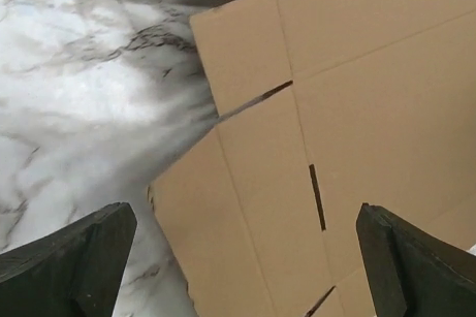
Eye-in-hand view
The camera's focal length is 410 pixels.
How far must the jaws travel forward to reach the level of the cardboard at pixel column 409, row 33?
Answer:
about 175 mm
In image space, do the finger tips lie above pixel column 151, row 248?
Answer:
yes
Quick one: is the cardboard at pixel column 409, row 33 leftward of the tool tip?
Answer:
no
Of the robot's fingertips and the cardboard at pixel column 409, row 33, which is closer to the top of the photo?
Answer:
the cardboard at pixel column 409, row 33
